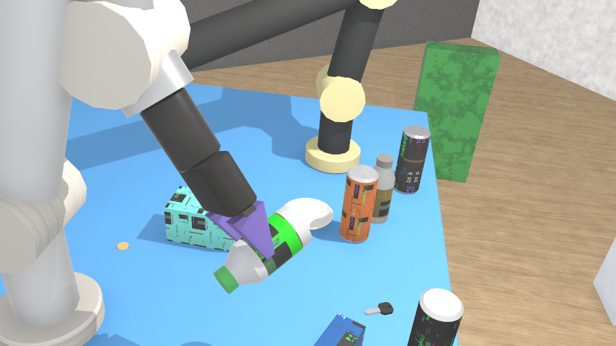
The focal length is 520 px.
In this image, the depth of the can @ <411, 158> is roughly 39.8 inches.
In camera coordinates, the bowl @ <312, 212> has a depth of 38.4 inches.
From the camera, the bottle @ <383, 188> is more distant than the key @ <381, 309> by 5.5 inches.
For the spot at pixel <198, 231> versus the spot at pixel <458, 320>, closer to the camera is the spot at pixel <458, 320>.
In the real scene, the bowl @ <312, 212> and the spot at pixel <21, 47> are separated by 23.8 inches, point to point.
